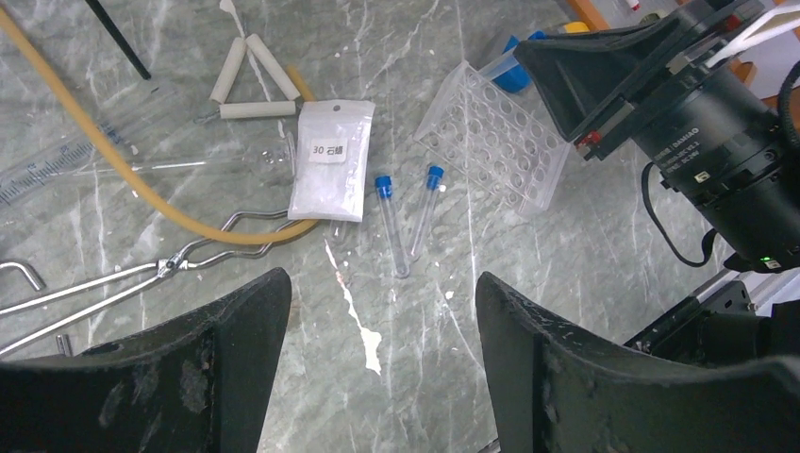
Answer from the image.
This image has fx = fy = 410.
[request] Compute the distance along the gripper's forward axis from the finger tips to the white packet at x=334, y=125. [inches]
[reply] 6.9
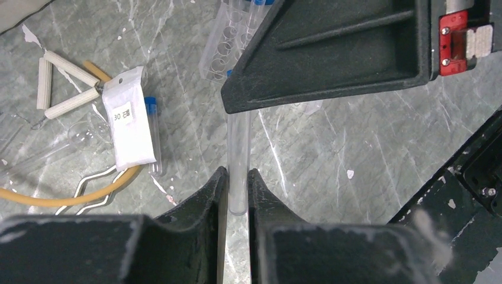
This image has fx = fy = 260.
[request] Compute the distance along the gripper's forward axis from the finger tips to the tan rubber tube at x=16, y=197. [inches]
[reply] 0.9
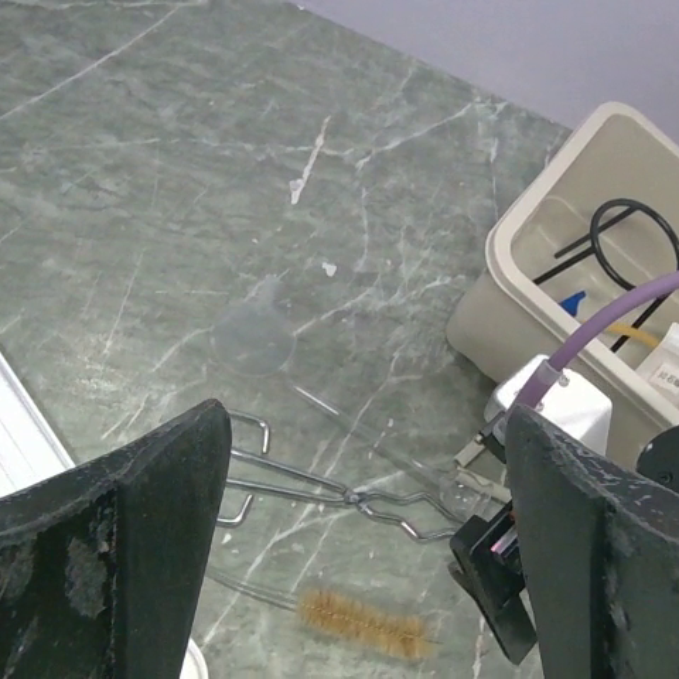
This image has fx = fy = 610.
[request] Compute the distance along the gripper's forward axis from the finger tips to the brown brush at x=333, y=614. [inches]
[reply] 1.2
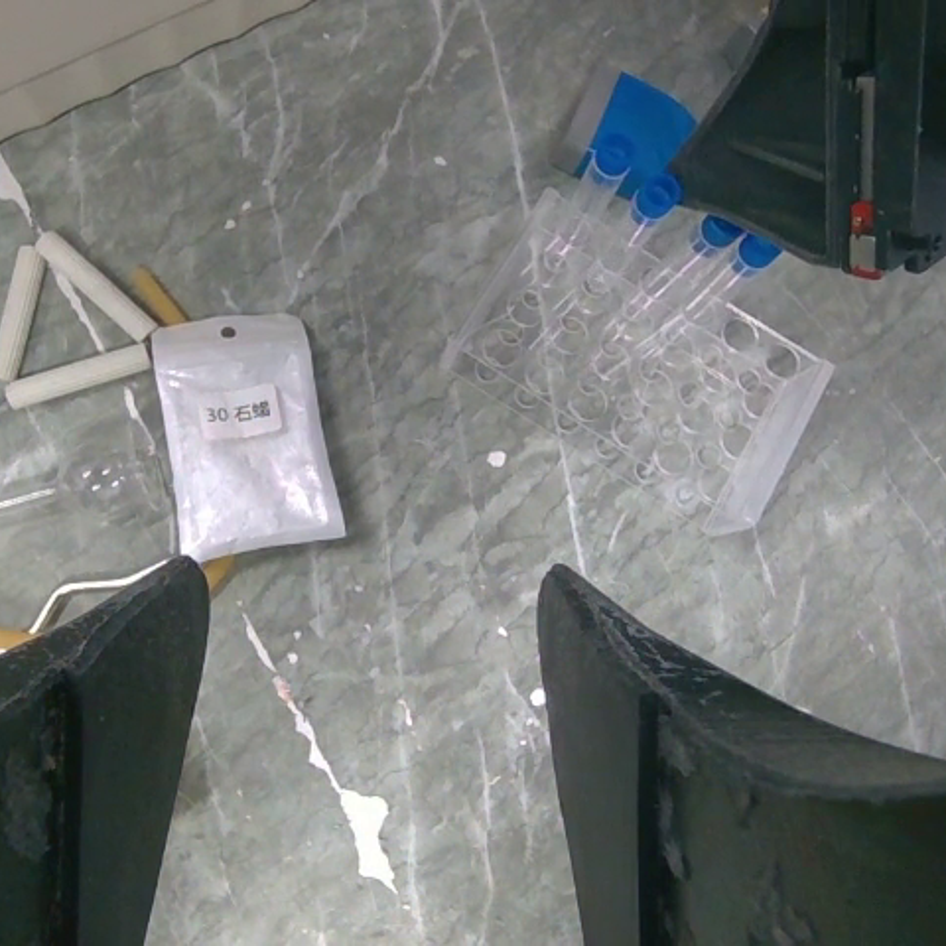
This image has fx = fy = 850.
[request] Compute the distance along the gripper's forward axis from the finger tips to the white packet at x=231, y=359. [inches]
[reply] 6.3
